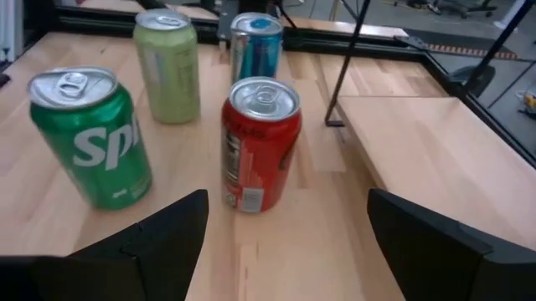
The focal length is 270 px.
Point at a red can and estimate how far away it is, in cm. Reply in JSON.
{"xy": [261, 115], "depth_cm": 19.3}
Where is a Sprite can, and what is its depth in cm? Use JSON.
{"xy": [82, 115], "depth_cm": 18.2}
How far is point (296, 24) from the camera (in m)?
0.634
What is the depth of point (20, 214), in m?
0.245
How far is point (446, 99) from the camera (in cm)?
38.6
